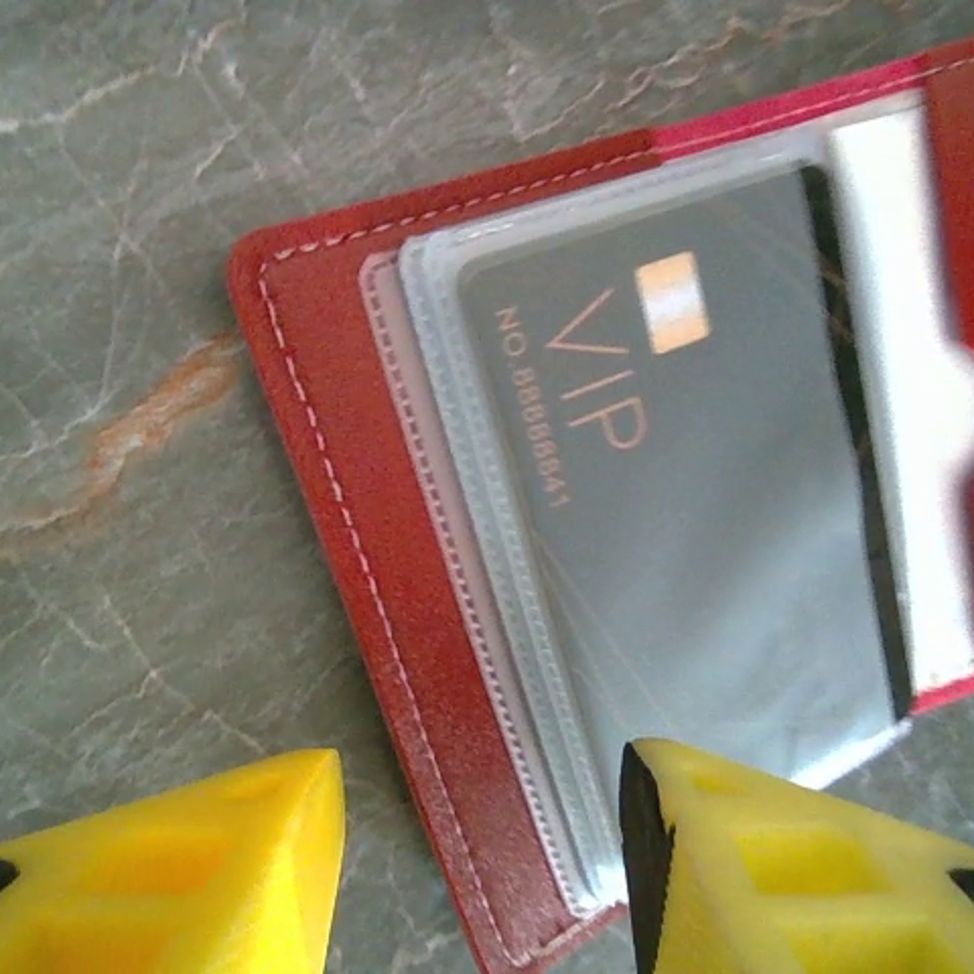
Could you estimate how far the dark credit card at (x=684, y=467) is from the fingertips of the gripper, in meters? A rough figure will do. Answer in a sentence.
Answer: The Euclidean distance from the gripper fingertips to the dark credit card at (x=684, y=467) is 0.05 m.
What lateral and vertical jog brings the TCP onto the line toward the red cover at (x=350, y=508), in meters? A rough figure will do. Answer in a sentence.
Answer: To face the red cover at (x=350, y=508) head-on, the hand should translate 0.02 m to the left and 0.03 m up.
